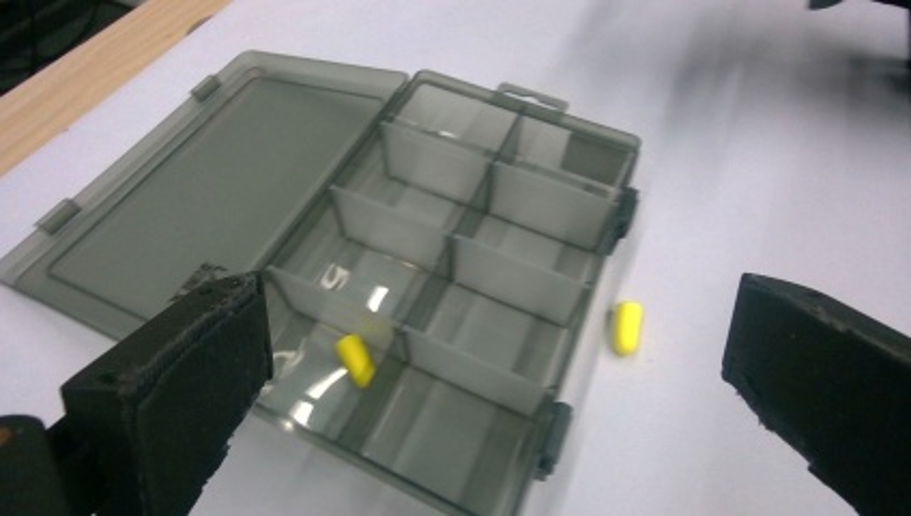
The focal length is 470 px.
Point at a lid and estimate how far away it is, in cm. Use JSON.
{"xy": [220, 177], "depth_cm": 27.2}
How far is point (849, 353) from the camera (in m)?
0.07
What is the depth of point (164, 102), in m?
0.31
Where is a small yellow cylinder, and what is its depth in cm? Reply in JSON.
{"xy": [353, 351], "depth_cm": 20.7}
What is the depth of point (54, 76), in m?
0.36
